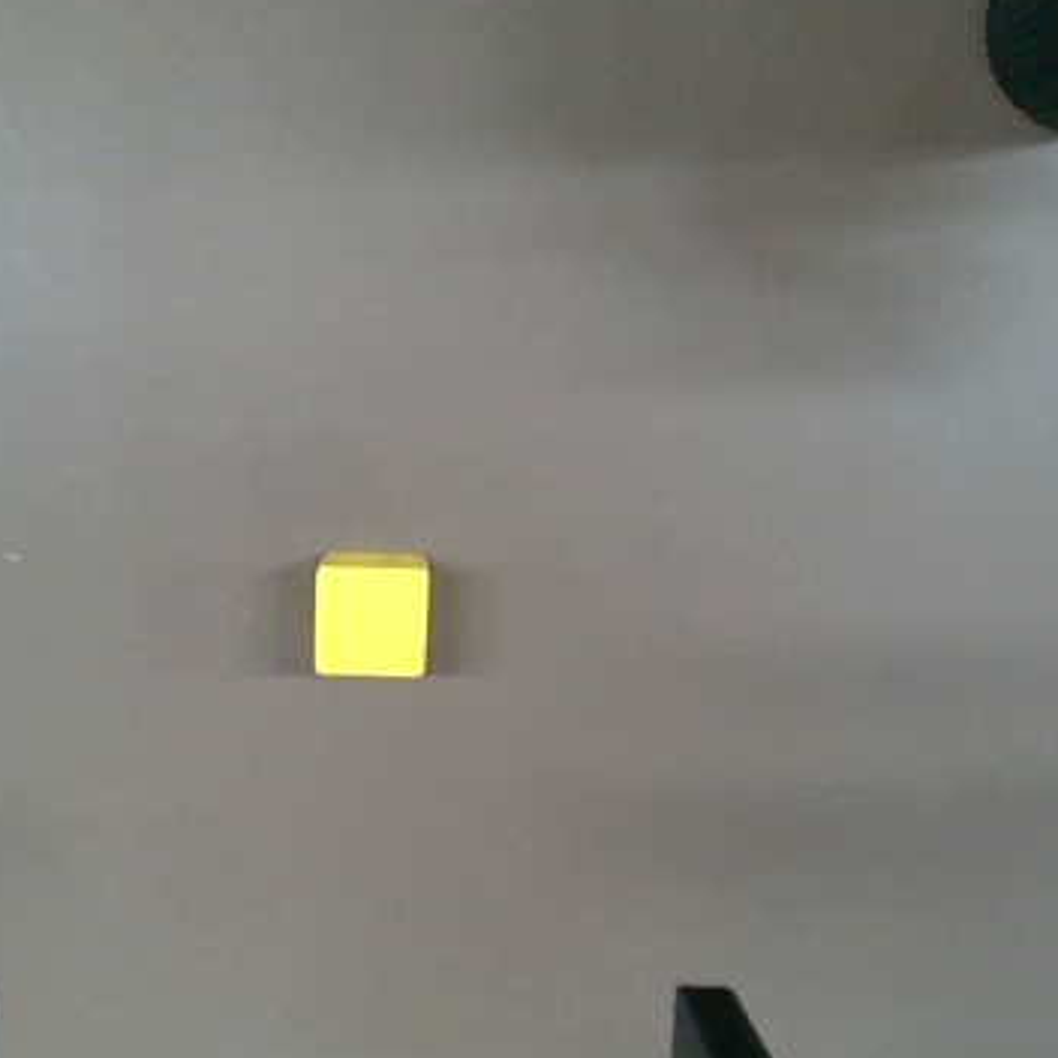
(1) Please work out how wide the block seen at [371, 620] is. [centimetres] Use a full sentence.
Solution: The real width of the block seen at [371, 620] is roughly 5.4 centimetres.
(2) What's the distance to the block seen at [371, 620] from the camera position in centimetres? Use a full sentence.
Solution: From the lens, the block seen at [371, 620] is about 51.3 centimetres away.
